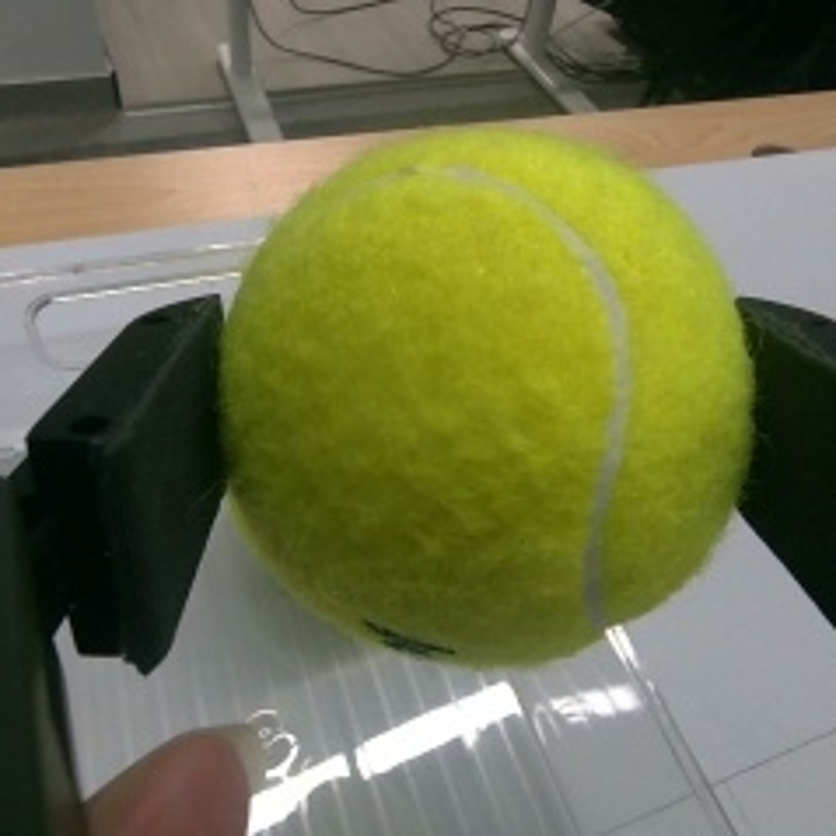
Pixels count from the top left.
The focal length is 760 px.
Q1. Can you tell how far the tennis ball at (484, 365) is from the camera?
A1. approximately 8.0 centimetres

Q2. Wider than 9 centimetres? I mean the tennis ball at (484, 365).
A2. no

